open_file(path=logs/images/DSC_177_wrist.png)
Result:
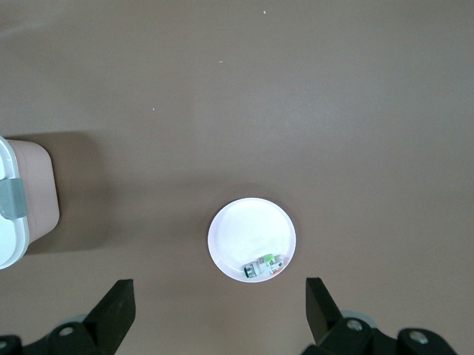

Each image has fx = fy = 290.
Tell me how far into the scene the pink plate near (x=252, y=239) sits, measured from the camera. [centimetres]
61.8
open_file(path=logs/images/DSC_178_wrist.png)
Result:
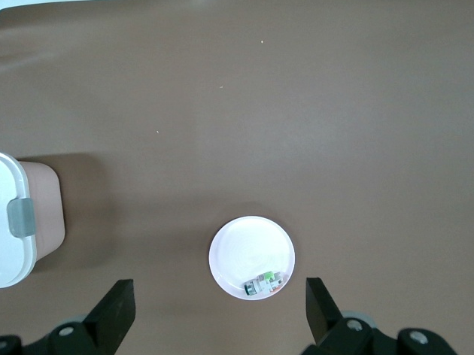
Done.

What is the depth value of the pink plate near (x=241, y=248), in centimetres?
63.1
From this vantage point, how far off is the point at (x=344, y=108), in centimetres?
61.5
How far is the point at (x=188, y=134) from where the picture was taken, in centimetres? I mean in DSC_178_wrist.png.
62.8
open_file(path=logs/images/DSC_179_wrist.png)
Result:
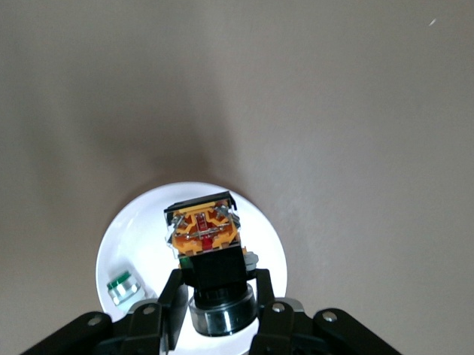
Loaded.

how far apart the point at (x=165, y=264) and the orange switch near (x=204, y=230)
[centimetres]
17.2
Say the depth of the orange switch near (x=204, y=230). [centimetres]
14.0
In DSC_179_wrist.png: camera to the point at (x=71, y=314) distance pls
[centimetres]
30.1
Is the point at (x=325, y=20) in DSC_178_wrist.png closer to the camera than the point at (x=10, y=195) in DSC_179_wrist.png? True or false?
False.
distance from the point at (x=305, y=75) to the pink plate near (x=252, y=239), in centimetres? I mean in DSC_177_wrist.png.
35.3
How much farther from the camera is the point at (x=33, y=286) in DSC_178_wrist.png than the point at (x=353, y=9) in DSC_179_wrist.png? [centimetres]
38.1
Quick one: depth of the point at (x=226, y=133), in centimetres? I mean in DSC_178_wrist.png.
62.6
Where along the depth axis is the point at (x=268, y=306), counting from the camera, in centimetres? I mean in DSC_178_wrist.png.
64.5
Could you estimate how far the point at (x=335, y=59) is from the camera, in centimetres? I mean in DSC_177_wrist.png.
57.7
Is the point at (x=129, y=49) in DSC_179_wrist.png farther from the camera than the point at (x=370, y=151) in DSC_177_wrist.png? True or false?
False.
